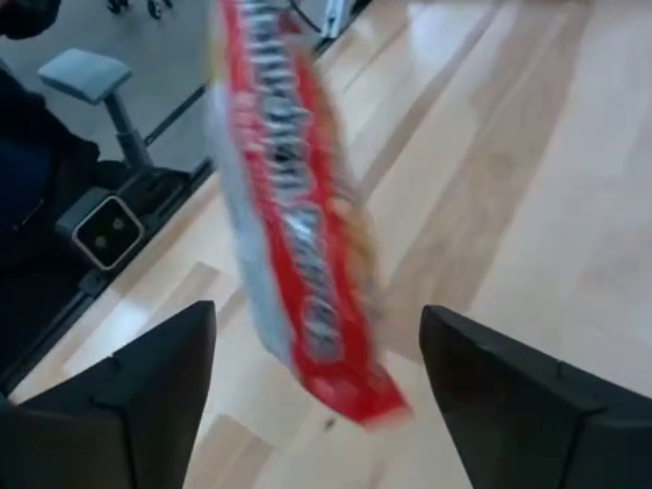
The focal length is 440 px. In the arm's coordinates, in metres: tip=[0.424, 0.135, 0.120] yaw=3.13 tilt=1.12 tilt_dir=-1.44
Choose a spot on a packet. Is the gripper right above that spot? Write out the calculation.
Packet: pixel (298, 216)
Spot straight below the gripper: (321, 321)
Gap right in the picture ≈ 0.000 m
Gap up in the picture ≈ 0.016 m
Picture right, in the arm's axes = (cos(yaw), sin(yaw)) = (cos(3.13), sin(3.13)) = (-1.000, 0.012)
Picture up, in the arm's axes = (-sin(yaw), cos(yaw)) = (-0.012, -1.000)
Move = gap right × picture right + gap up × picture up = 0.000 × (-1.000, 0.012) + 0.016 × (-0.012, -1.000) = (0.000, -0.016) m
New position = tip + move = (0.424, 0.135) + (0.000, -0.016) = (0.424, 0.119) m
Distance to move = √(0.000² + (-0.016)²) = 0.016 m
Lined up (within 0.02 m)? 0.016 < 0.02, so yes
